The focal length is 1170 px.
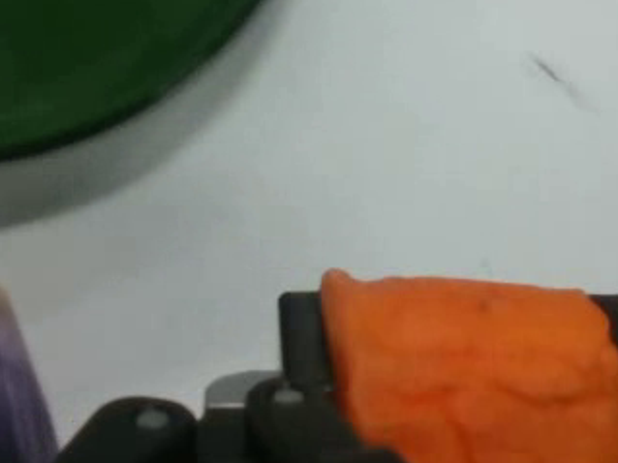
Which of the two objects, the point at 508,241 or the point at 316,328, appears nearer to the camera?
the point at 316,328

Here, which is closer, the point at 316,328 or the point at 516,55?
the point at 316,328

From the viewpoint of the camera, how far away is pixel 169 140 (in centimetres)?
37.3

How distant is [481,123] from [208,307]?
4.06 inches

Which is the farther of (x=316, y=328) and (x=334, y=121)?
(x=334, y=121)

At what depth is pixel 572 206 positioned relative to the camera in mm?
363

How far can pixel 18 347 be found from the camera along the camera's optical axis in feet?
1.07

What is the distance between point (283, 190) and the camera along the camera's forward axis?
368mm

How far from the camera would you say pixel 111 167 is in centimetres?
37.1

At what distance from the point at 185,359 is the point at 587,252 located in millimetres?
126

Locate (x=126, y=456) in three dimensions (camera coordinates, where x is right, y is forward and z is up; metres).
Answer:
(-0.019, 0.124, -0.023)

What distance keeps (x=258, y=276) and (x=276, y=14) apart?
88 millimetres

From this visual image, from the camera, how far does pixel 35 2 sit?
0.38 metres

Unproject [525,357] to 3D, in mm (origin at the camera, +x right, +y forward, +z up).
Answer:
(28, 156, -16)

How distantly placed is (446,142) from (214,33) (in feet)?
0.27

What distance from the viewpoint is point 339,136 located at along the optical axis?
0.37 metres

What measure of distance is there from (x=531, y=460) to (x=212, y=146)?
9.41 inches

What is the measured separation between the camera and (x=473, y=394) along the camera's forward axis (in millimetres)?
150

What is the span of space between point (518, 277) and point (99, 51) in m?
0.15

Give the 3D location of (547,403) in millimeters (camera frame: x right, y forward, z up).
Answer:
(30, 150, -21)

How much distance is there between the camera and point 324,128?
0.37 metres
